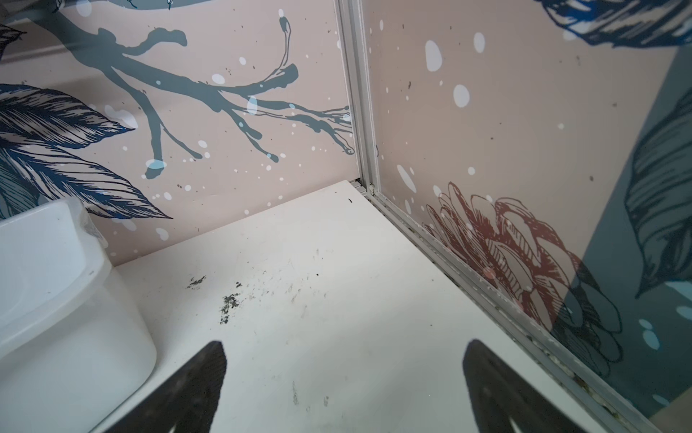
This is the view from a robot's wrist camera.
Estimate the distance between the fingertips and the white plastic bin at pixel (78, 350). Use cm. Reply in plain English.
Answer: The white plastic bin lies roughly 26.1 cm from the fingertips.
